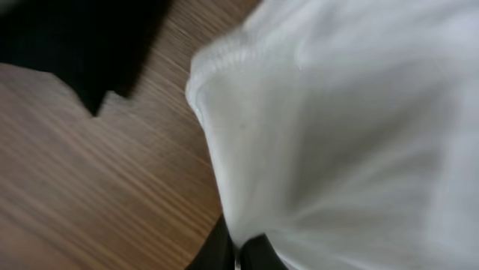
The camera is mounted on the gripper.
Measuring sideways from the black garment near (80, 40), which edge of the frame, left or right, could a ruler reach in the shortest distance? Left.
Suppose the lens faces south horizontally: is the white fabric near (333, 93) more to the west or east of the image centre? West.
